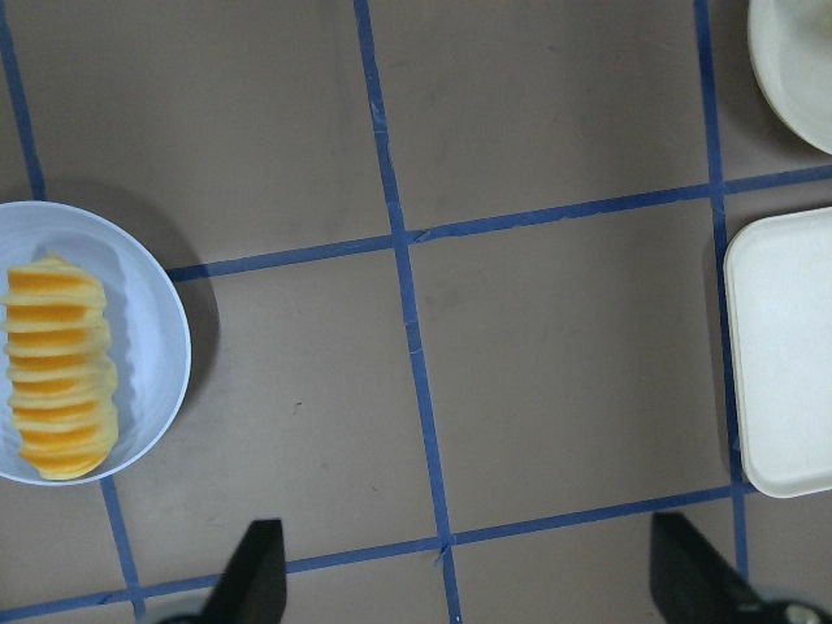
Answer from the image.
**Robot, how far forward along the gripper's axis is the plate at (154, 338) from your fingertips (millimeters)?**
284 millimeters

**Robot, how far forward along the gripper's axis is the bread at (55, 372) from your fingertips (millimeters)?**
238 millimeters

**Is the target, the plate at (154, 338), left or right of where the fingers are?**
left

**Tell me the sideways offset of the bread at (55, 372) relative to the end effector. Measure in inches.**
10.0 inches to the left

